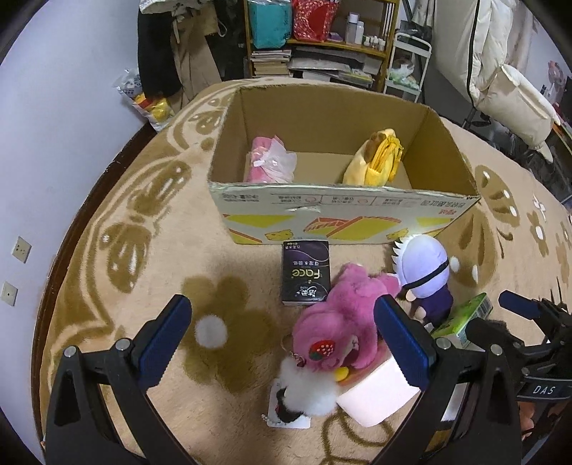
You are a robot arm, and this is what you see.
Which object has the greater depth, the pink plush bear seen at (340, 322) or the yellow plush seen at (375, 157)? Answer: I think the yellow plush.
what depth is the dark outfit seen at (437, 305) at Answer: I'd estimate 18.5 cm.
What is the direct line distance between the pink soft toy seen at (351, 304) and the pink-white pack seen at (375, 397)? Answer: 8.5 cm or so.
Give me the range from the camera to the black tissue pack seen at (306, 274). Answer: Roughly 21.1 cm.
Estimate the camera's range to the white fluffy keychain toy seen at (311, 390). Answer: I'd estimate 13.6 cm.
